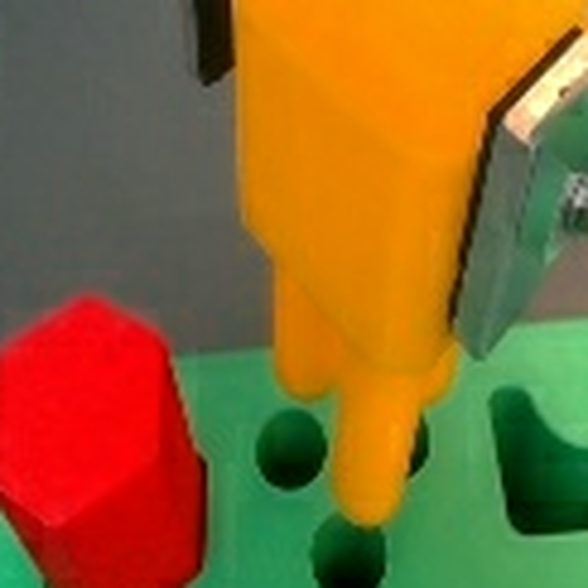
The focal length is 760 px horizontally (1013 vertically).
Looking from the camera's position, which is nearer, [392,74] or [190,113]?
[392,74]

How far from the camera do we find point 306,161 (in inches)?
5.39

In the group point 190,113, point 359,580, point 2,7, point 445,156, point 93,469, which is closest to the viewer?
point 445,156

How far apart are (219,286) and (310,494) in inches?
4.83

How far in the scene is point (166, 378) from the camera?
0.192m

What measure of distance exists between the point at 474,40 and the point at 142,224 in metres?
0.249

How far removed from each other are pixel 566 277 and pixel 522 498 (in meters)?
0.092

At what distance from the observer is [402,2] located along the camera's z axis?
131 mm

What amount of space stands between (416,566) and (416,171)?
0.391ft

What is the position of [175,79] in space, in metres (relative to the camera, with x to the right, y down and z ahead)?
(-0.063, -0.086, 0.404)

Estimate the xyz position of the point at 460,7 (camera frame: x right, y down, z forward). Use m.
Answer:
(0.029, -0.037, 0.131)

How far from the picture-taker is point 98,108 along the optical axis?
397 millimetres

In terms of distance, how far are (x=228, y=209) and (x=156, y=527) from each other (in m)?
0.179

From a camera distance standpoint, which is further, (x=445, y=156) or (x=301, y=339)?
(x=301, y=339)

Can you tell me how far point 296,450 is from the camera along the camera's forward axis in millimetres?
252

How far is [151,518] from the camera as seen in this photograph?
189 mm

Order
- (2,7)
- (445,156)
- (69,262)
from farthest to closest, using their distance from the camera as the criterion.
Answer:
(2,7) > (69,262) > (445,156)

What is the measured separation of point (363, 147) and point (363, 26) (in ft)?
0.056

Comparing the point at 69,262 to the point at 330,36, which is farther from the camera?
the point at 69,262

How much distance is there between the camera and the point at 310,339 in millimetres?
188

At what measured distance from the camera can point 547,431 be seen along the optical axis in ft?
0.758

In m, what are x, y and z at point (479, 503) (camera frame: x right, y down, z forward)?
(0.054, 0.046, 0.219)

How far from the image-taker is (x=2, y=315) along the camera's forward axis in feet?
1.099
